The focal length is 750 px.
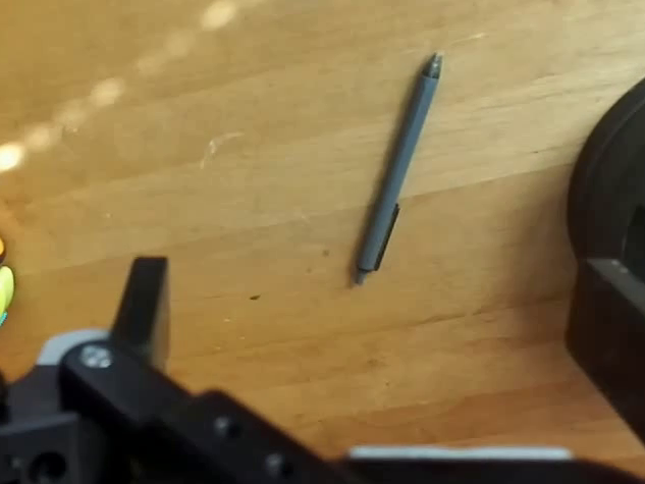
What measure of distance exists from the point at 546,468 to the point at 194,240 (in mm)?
369

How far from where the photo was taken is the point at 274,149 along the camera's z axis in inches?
16.76

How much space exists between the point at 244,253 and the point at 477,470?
364 millimetres

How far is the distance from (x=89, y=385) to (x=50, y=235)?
0.373 metres

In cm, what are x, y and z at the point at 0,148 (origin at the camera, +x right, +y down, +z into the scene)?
(-19.2, -5.6, 42.5)

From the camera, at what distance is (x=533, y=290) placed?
18.32 inches

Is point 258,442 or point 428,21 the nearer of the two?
point 258,442

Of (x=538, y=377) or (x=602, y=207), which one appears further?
(x=538, y=377)

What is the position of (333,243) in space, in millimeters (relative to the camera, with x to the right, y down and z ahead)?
(6, 0, 452)

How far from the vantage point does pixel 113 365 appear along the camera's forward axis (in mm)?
111

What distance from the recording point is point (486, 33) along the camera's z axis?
39.6cm

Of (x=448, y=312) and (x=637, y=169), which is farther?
(x=448, y=312)

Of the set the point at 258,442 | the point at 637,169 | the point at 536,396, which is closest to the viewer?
the point at 258,442

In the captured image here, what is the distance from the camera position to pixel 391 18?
0.393 metres

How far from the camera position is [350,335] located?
481mm

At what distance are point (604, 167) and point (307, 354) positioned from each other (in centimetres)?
20.8

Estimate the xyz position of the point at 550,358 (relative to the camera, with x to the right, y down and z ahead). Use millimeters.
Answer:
(138, 71, 487)

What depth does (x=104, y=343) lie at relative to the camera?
0.380 feet

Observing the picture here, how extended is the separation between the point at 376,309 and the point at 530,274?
92mm

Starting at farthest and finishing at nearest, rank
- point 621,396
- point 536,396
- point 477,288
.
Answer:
point 536,396, point 477,288, point 621,396

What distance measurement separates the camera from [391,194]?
43.1 centimetres

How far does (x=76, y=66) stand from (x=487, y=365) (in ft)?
1.014

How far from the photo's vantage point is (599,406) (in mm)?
502
